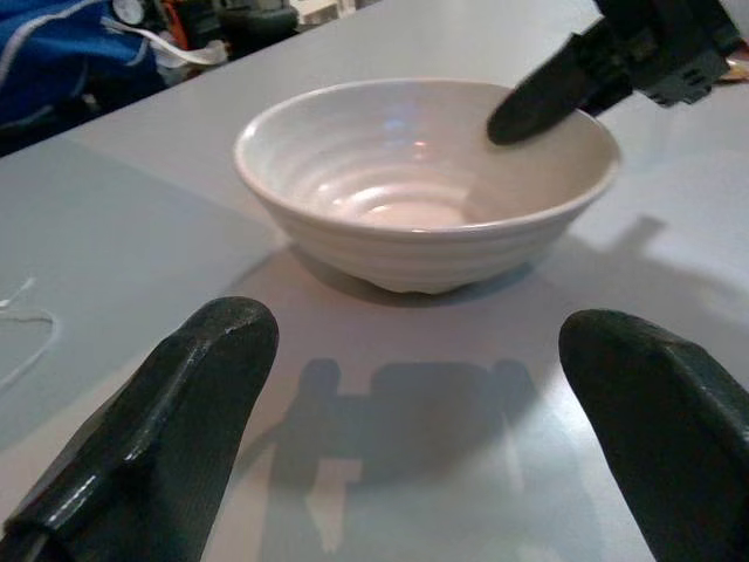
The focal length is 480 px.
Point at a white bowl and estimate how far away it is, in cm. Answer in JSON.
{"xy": [380, 175], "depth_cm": 26.1}
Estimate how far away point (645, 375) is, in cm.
7.5
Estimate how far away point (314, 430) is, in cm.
16.6
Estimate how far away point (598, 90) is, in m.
0.204
